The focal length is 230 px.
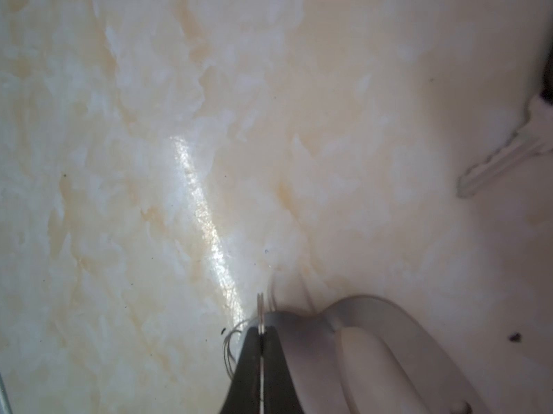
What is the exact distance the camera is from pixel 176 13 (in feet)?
0.38

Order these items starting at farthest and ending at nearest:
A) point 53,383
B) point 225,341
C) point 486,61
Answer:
point 53,383 > point 225,341 > point 486,61

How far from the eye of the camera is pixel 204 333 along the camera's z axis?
0.401 ft

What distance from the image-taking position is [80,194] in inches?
5.13

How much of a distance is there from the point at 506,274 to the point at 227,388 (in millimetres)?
137

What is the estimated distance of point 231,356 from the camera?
4.74 inches

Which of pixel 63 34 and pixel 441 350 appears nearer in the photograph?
pixel 441 350

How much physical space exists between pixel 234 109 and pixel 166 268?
0.285 feet

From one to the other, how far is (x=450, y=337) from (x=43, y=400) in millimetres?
247

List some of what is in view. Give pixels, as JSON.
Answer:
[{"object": "keyring", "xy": [303, 341]}]

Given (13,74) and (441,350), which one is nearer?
(441,350)

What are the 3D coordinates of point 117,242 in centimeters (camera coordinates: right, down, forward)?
(-9.2, 1.9, 12.8)

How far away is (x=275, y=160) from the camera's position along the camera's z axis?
0.11 metres

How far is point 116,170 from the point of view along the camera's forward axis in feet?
0.41

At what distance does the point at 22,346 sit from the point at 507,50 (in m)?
0.30

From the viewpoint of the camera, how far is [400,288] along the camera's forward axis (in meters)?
0.11

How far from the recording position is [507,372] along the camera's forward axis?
0.10m

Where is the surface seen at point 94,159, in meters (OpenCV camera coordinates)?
(-0.106, -0.026, 0.127)
